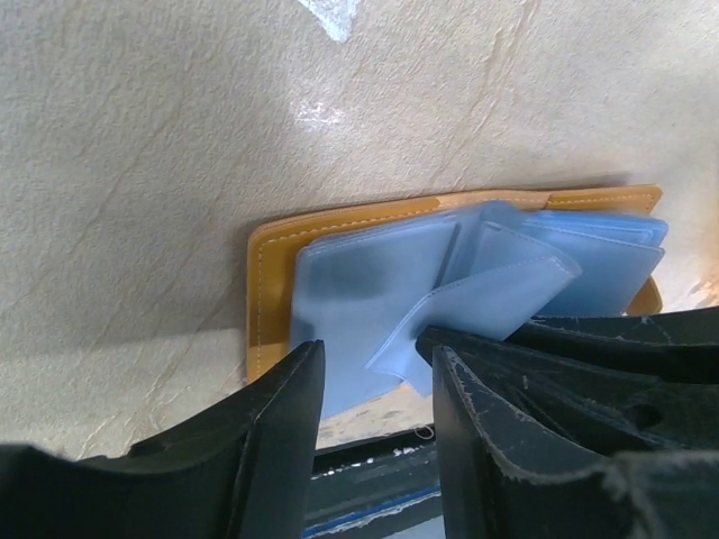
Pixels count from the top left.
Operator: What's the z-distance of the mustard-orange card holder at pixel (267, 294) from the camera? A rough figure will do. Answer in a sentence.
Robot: The camera's distance to the mustard-orange card holder at pixel (267, 294) comes out to 138 mm.
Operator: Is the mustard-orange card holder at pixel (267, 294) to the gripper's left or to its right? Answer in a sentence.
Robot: The mustard-orange card holder at pixel (267, 294) lies to the gripper's left.
